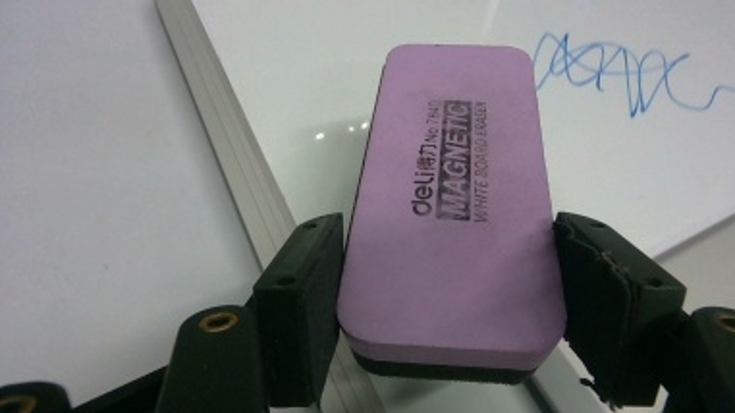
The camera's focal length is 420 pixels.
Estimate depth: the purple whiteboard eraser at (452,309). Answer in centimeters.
Depth: 8.5 cm.
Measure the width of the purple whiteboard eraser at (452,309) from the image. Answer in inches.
Around 1.8 in, I'd say.
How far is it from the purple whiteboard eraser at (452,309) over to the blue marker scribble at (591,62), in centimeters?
Straight line: 23.6 cm.
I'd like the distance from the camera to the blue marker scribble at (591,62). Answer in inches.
Maybe 10.2 in.
